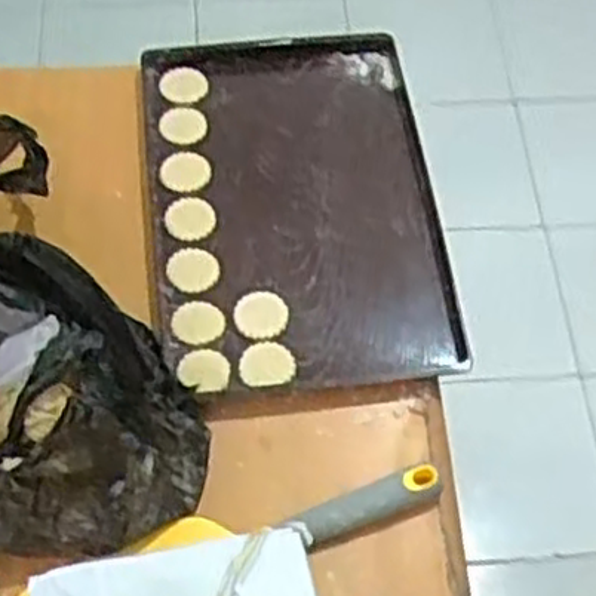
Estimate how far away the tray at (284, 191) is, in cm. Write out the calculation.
Opposite edges: (307, 36), (307, 390)
Physical size: about 30.8 cm
Size in the image = 390 - 36 = 354 px
Focal length: about 1030 px
Distance from the camera = focal length * physical size / size in the image = 1030 * 30.8 / 354 = 89.6 cm
